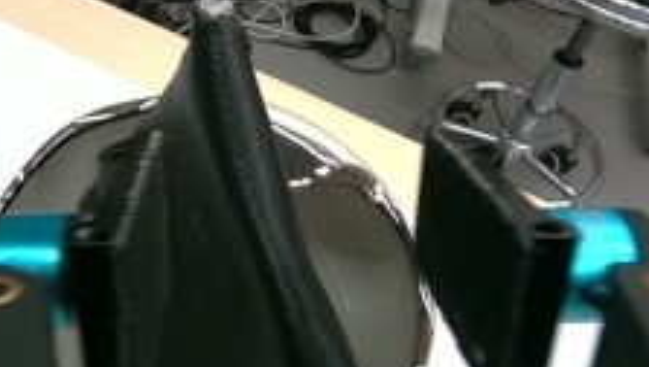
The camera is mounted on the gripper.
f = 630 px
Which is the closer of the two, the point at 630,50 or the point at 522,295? The point at 522,295 is closer to the camera.
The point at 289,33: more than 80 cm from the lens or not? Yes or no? yes
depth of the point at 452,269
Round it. About 11 cm from the camera.
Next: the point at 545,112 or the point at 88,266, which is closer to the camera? The point at 88,266 sits closer.
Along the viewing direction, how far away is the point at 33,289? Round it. About 7 cm.
